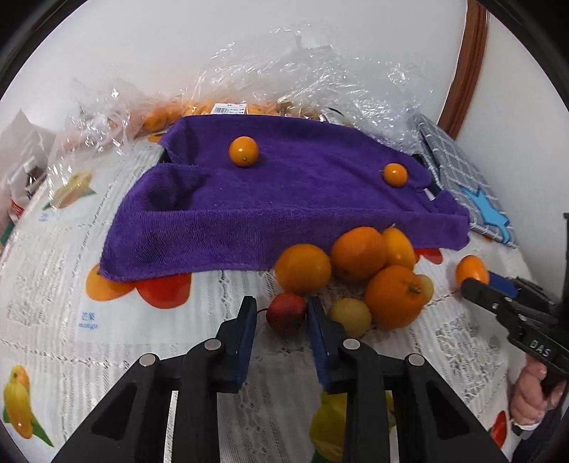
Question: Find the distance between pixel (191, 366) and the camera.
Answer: It's roughly 2.4 in from the lens.

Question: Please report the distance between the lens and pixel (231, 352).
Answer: About 2.9 in.

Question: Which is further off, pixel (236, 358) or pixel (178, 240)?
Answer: pixel (178, 240)

